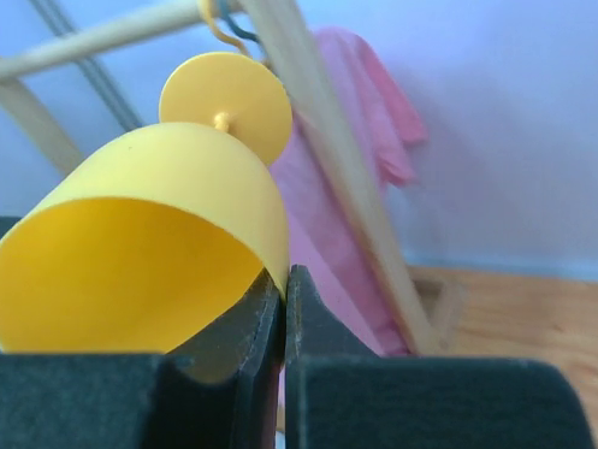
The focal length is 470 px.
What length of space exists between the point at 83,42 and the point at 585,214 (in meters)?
0.675

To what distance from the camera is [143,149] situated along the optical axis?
0.129 metres

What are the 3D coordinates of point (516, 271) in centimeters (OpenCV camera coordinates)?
(35.6, 7.7, 75.8)

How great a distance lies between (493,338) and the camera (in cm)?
68.5

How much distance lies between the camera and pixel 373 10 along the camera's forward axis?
1.895ft

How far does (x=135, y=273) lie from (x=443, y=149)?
58.8cm

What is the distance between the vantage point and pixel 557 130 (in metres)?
0.578

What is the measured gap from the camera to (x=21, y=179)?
799mm

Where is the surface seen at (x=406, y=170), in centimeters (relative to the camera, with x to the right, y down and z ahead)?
(14.6, -7.4, 63.7)

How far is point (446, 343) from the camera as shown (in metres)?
0.704

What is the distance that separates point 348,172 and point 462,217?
0.342 metres

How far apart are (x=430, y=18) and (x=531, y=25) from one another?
0.373 feet

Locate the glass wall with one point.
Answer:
[551,111]

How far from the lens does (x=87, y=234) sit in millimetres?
161

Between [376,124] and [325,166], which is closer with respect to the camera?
[325,166]

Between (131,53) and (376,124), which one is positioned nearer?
(376,124)

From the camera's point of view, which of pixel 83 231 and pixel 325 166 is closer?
pixel 83 231

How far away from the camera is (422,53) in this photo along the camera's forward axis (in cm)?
59.1
